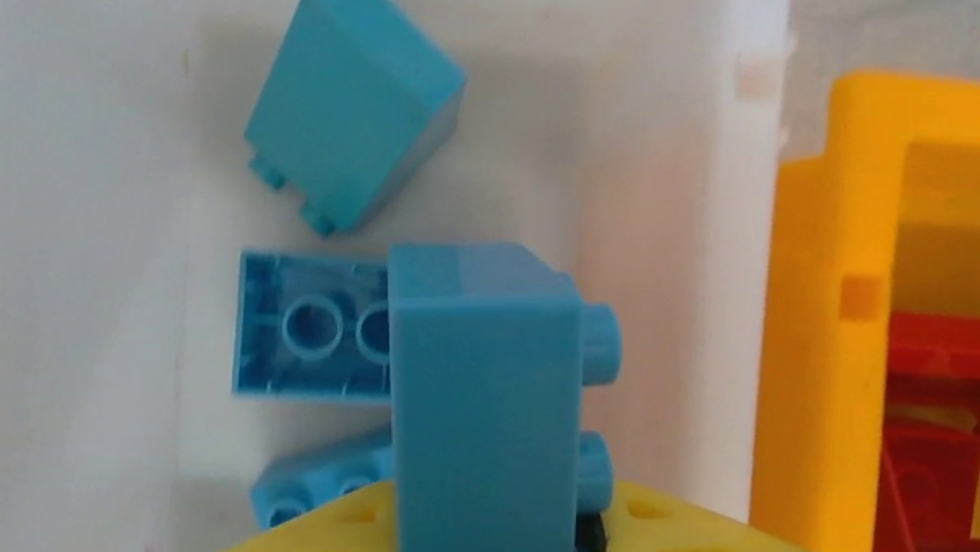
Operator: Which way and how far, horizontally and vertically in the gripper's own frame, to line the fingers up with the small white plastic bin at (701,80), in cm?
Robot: 3.5 centimetres right, 5.5 centimetres up
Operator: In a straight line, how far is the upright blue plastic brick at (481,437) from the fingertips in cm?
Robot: around 3.8 centimetres
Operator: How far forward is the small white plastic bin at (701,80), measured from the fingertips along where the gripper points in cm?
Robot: around 4.5 centimetres
